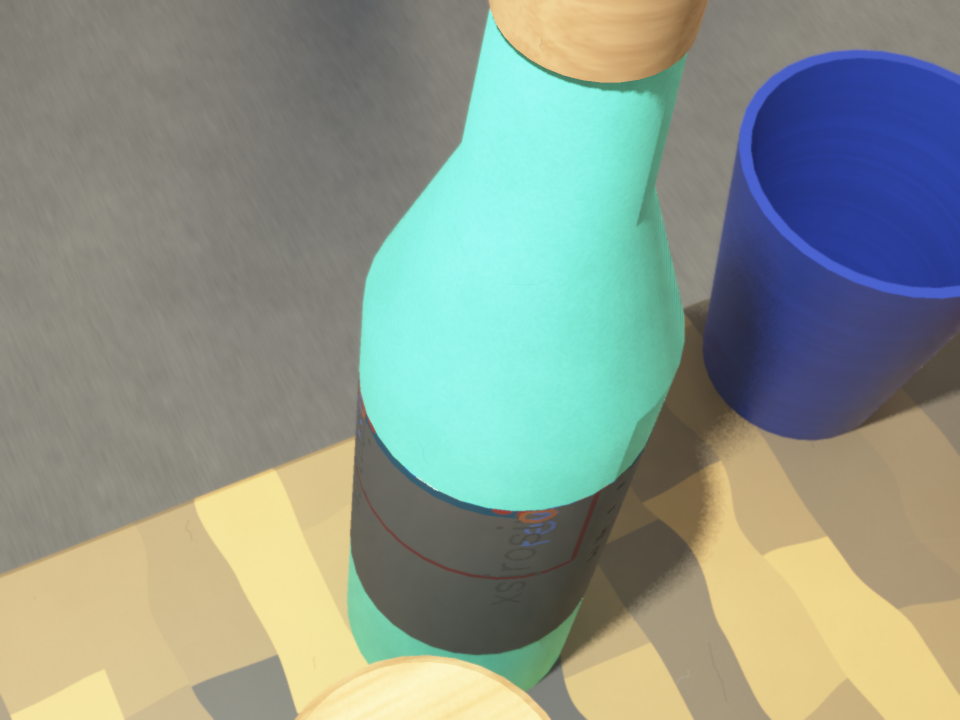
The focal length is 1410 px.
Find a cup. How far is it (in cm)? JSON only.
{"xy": [860, 207], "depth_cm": 41.3}
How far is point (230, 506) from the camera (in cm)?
38.6
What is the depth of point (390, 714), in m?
0.25
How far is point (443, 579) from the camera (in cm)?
29.6
